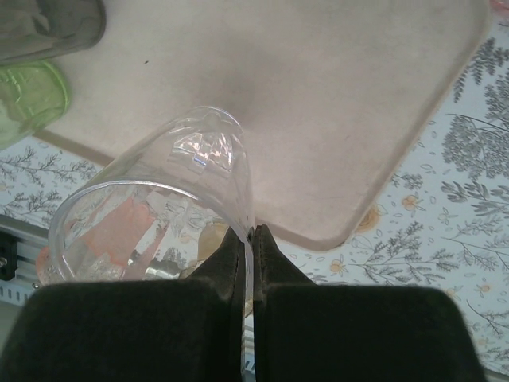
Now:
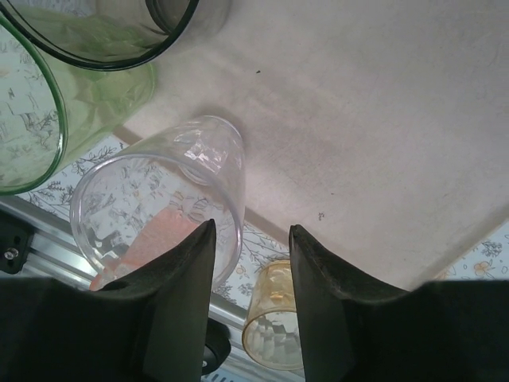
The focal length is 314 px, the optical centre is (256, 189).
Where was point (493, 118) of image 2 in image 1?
[364, 55]
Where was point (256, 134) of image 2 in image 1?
[162, 116]
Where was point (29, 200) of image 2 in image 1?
[4, 213]
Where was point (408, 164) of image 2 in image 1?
[302, 115]
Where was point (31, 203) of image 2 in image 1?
[6, 216]
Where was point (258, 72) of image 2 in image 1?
[146, 62]
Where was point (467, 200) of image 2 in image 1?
[369, 138]
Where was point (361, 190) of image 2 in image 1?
[268, 148]
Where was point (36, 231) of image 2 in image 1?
[18, 239]
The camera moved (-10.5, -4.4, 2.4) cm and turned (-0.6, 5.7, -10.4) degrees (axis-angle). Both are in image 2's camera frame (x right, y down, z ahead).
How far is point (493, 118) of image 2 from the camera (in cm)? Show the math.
Match in image 1: (364, 55)
Lens distortion: small
With the camera's turn undone = (364, 55) rotated by (0.6, -5.7, 10.4) degrees = (352, 74)
Disparity in x = 352 - 493 = -141 px
Pixels from centre = 352 - 256 = 96 px
Depth = (focal length * move right - pixels from centre * move ahead) / disparity = (314 * (-10.5) - 96 * 2.4) / (-141) = (-3297 - 230.4) / (-141) = -3527.4 / (-141) = 25.0 cm
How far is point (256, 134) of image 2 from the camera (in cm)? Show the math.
Match in image 1: (162, 116)
Lens distortion: small
With the camera's turn undone = (162, 116) rotated by (0.6, -5.7, 10.4) degrees = (142, 91)
Disparity in x = 142 - 256 = -114 px
Pixels from centre = 142 - 256 = -114 px
Depth = (focal length * move right - pixels from centre * move ahead) / disparity = (314 * (-10.5) - (-114) * 2.4) / (-114) = (-3297 - (-273.6)) / (-114) = -3023.4 / (-114) = 26.5 cm
